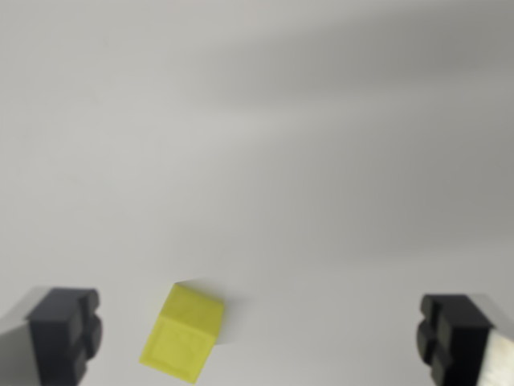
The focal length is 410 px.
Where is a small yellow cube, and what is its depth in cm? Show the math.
Location: (182, 338)
Edges: (156, 321), (214, 345)
Apparent size = sqrt((214 - 156)**2 + (345 - 321)**2) = 63 px
Real size ~ 5.4 cm
Distance = focal length * real size / apparent size = 410 * 5.4 / 63 = 35.1 cm
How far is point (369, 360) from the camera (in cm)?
42.1
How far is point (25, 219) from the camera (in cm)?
39.0
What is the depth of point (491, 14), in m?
0.328
